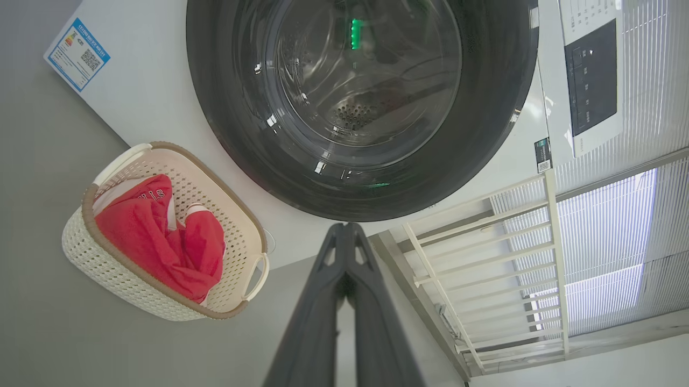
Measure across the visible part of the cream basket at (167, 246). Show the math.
Actual size ≈ 23.3 cm
Endpoints: (127, 301), (218, 179)
Apparent size = √((218 − 127)² + (301 − 179)²) = 152 px
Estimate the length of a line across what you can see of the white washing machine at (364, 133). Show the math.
Actual size ≈ 88.7 cm
Endpoints: (117, 133), (616, 133)
Apparent size = 616 − 117 = 499 px
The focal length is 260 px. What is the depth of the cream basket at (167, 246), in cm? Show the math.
Depth = focal length × actual size / apparent size = 260 × 23.3 / 152 = 39.9 cm
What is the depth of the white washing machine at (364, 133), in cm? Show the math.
Depth = focal length × actual size / apparent size = 260 × 88.7 / 499 = 46.2 cm
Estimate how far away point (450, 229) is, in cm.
166.5
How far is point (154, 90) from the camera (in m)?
0.425
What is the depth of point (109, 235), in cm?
33.5
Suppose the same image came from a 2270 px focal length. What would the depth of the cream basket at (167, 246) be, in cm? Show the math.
Depth = focal length × actual size / apparent size = 2270 × 23.3 / 152 = 348.0 cm
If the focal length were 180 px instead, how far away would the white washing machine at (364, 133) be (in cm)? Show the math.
Depth = focal length × actual size / apparent size = 180 × 88.7 / 499 = 32.0 cm
